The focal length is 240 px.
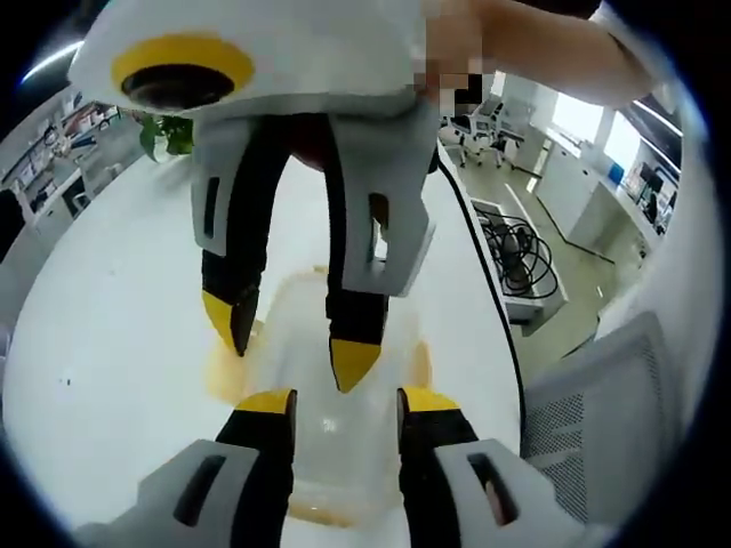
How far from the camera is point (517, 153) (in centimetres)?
247.3

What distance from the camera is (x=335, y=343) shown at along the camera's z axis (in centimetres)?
10.1

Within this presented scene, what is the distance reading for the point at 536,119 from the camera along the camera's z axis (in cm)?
197.4

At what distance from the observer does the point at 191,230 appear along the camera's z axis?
32.6cm

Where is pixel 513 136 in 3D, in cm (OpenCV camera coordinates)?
(190.1, -174.3, 220.1)

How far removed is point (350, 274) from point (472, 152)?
320.1 centimetres

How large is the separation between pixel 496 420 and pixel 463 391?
0.05 meters

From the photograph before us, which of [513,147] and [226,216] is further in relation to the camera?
[513,147]

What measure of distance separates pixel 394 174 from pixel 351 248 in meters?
0.03

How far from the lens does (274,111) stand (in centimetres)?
6.2

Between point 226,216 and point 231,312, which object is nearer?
point 226,216

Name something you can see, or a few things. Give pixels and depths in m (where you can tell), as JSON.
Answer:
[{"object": "container", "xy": [314, 451], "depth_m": 0.162}, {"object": "plant", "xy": [169, 134]}, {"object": "white worktop", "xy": [103, 320]}]

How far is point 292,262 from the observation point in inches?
11.44

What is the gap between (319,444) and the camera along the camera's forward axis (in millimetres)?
167

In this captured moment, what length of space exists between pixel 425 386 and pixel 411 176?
0.644 feet

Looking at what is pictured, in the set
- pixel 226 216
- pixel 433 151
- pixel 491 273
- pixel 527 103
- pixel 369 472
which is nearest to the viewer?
pixel 433 151

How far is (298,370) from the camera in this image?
8.21 inches

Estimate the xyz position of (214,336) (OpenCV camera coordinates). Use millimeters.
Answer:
(-157, 64, 221)
